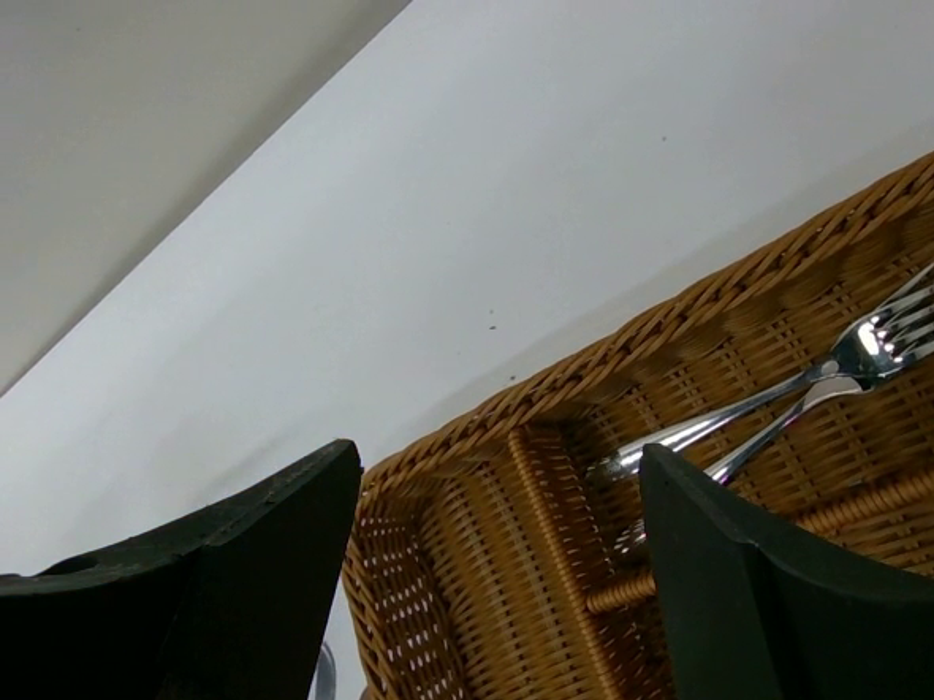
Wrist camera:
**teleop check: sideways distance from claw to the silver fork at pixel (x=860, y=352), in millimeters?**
right 152 mm

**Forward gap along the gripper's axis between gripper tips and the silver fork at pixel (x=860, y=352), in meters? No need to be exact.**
0.10 m

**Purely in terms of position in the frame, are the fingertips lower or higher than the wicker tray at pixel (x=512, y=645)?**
higher

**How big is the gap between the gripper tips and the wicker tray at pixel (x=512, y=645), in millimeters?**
232 mm

